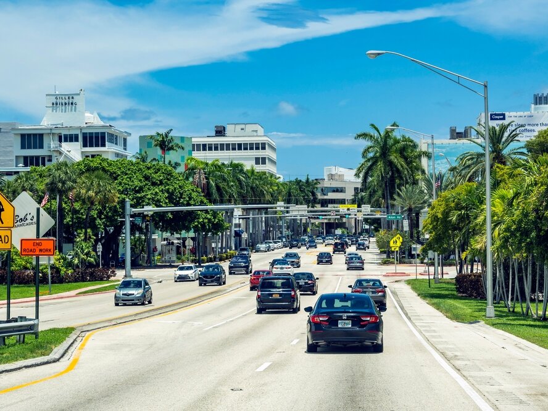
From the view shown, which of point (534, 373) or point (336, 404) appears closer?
point (336, 404)

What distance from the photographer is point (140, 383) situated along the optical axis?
14.7 meters

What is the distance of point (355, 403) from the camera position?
39.5ft

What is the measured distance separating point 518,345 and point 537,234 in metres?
5.88

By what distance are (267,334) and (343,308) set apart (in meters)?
6.52

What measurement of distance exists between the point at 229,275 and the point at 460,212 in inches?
1331

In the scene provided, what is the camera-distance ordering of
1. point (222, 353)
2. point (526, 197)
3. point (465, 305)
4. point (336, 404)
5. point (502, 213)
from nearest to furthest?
point (336, 404) < point (222, 353) < point (526, 197) < point (502, 213) < point (465, 305)

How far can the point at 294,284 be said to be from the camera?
116 ft

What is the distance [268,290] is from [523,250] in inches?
468

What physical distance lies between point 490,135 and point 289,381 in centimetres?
5182

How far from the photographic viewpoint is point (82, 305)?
4287 cm

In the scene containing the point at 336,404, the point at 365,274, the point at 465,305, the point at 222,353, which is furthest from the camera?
the point at 365,274

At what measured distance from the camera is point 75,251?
66.8 m

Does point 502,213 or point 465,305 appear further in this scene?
point 465,305

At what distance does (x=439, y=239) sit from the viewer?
154 feet

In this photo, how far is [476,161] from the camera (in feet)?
215

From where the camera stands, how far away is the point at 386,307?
3566 cm

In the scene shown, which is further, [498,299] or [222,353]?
[498,299]

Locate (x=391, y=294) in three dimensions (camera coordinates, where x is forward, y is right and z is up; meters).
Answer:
(50.80, 7.70, -5.84)

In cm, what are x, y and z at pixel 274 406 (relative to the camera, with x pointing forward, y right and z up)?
(1180, 1, -307)

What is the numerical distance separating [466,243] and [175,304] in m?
20.4

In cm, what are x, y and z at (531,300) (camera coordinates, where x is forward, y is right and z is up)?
(4550, 1507, -555)

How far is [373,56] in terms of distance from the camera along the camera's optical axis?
1132 inches
